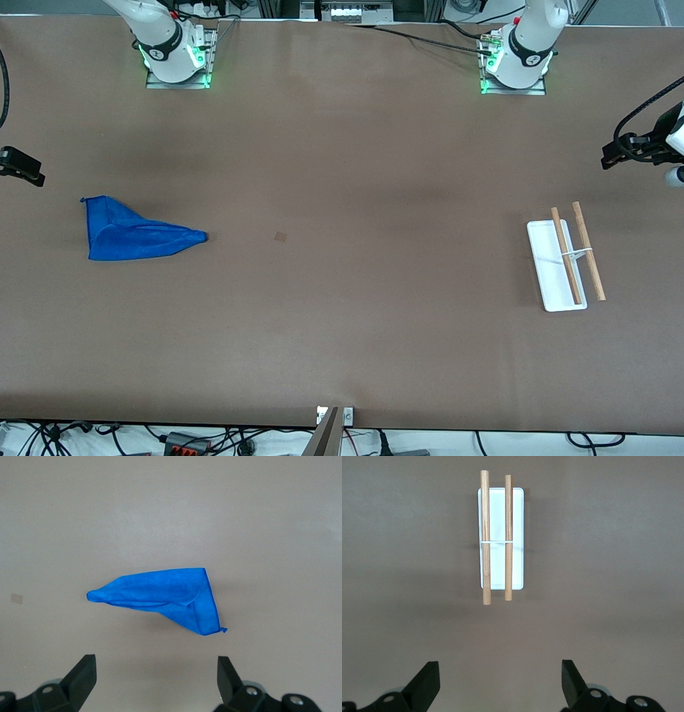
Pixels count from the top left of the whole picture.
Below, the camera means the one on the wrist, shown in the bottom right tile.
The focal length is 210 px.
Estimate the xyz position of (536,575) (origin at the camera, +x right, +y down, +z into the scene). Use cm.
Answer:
(5.5, -2.8, 51.9)

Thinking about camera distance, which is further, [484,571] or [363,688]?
[363,688]

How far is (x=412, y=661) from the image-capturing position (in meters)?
0.57

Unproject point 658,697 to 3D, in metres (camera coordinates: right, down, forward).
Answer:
(0.410, 0.318, 0.586)

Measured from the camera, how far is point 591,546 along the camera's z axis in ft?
1.65

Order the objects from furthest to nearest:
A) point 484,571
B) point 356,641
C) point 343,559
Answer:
point 356,641 → point 343,559 → point 484,571

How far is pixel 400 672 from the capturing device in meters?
0.58

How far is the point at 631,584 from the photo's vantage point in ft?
1.71

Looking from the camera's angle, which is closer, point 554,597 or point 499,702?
point 554,597

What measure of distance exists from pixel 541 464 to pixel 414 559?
379mm

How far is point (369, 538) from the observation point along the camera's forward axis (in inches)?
19.87

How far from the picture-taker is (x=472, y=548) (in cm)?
50.7

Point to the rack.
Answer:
(500, 538)

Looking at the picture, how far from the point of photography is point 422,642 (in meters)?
0.56

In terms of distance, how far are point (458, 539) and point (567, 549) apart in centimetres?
26.7

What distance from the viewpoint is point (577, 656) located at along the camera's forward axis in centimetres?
56.4

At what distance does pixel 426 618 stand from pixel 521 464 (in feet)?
1.47

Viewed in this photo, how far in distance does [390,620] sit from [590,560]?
54.3 centimetres
